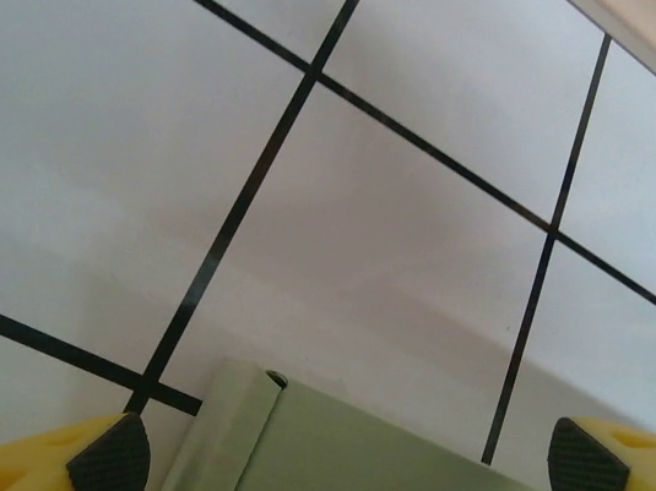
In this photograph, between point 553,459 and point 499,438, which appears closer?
point 553,459

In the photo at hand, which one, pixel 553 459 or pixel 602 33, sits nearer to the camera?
pixel 553 459

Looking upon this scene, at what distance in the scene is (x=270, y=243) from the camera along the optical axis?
13.3cm

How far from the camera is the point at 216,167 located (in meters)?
0.132

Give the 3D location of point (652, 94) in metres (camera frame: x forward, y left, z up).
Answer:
(0.206, -0.141, 0.065)

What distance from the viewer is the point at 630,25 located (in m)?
0.210

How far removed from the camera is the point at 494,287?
15.7 cm

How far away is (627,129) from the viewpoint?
196 mm

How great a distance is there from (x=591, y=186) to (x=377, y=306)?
0.104m

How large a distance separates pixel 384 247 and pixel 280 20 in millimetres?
75

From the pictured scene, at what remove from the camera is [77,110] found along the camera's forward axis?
4.81 inches

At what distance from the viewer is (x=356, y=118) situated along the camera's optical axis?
0.150m

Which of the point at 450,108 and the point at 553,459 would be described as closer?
the point at 553,459

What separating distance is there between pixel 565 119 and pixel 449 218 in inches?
2.81

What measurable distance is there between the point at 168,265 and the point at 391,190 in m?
0.069

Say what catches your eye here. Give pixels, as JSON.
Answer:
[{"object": "box", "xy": [357, 480]}]

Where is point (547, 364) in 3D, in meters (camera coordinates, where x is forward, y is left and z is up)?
(0.159, -0.074, -0.040)

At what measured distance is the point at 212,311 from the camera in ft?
0.407
